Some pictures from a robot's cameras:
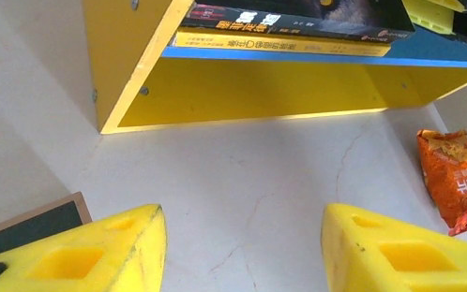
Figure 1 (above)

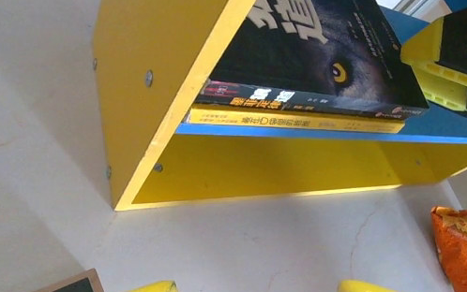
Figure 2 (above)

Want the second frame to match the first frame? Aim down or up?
down

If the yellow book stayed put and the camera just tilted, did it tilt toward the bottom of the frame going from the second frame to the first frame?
yes

